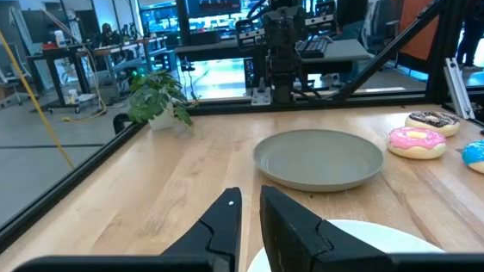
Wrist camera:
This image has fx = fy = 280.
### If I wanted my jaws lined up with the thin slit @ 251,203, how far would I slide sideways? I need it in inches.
Roughly 1.2 in right.

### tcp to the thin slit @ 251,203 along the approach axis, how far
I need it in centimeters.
23.4 cm more.

